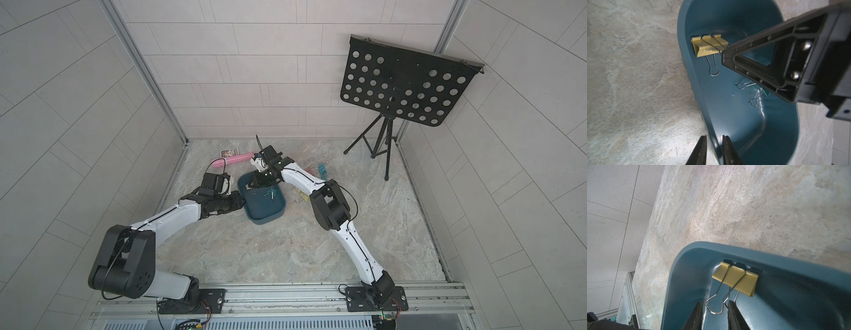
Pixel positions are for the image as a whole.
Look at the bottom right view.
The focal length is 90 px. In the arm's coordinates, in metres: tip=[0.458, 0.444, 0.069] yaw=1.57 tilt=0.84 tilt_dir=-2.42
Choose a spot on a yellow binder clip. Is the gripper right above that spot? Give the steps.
Yellow binder clip: at (737, 281)
Spot straight below the gripper: (732, 295)
Error right in the picture ≈ 0.013 m
Error up in the picture ≈ 0.021 m
Picture right, in the arm's axes = (cos(yaw), sin(yaw)) = (cos(1.57), sin(1.57)) = (0.001, 1.000)
Picture up, in the arm's axes = (-sin(yaw), cos(yaw)) = (-1.000, 0.001)
Move = error right * picture right + error up * picture up = 0.013 * (0.001, 1.000) + 0.021 * (-1.000, 0.001) = (-0.021, 0.013) m
Goal = tip + move = (0.458, 0.444) + (-0.021, 0.013) = (0.437, 0.457) m
Length of the move = sqrt((-0.021)^2 + 0.013^2) = 0.025 m
Lined up (within 0.02 m)? 0.025 >= 0.02, so no
